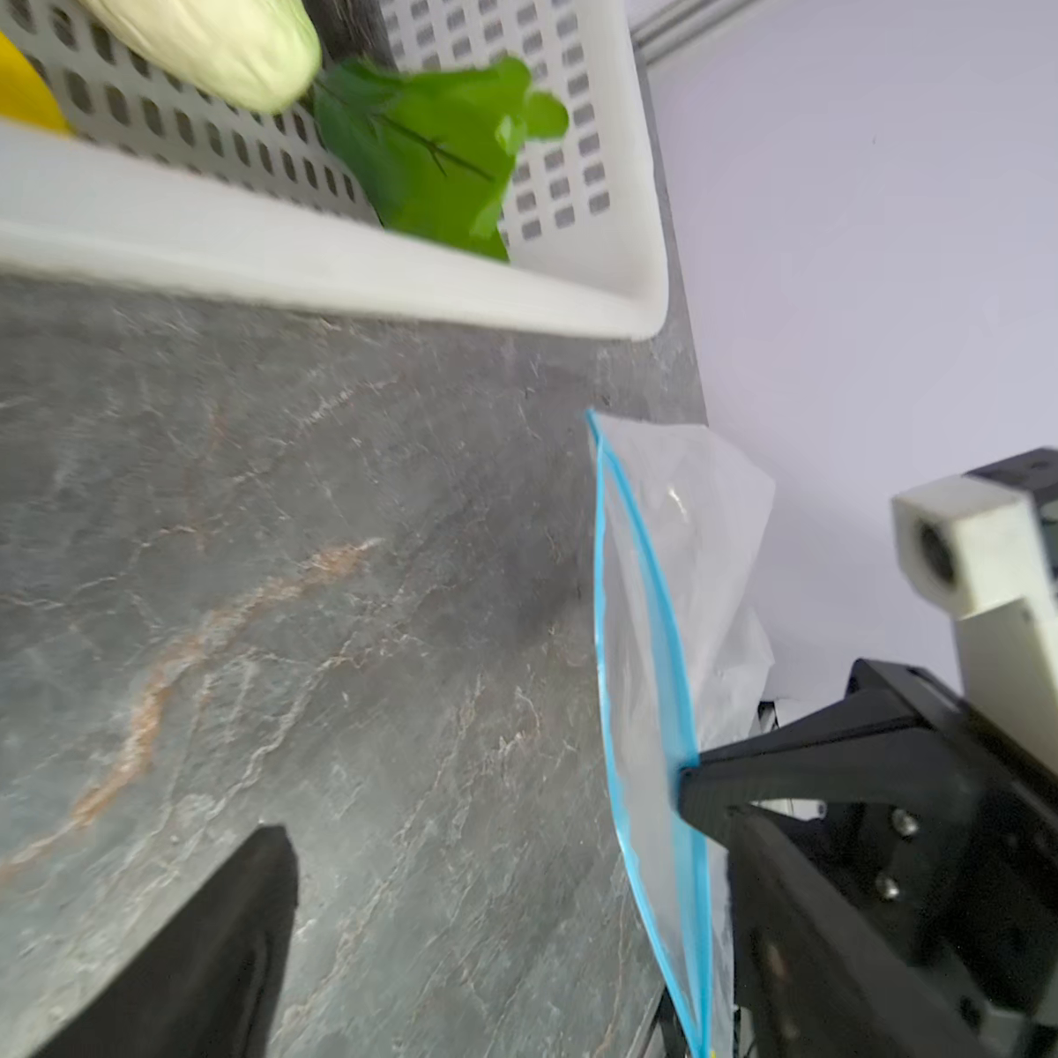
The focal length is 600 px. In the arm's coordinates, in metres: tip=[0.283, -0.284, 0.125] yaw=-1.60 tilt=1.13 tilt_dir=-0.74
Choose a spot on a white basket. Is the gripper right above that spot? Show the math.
White basket: pixel (87, 207)
Going straight down, the gripper lands at: (148, 808)
Offset right in the picture ~ -0.068 m
Offset up in the picture ~ 0.071 m
Picture right, in the arm's axes = (cos(yaw), sin(yaw)) = (cos(-1.60), sin(-1.60)) = (-0.029, -1.000)
Picture up, in the arm's axes = (-sin(yaw), cos(yaw)) = (1.000, -0.029)
Move = offset right * picture right + offset up * picture up = -0.068 * (-0.029, -1.000) + 0.071 * (1.000, -0.029) = (0.073, 0.066) m
Goal = tip + move = (0.283, -0.284) + (0.073, 0.066) = (0.356, -0.218) m
Distance to move = sqrt(0.073**2 + 0.066**2) = 0.098 m
Lined up (within 0.02 m)? 0.098 >= 0.02, so no
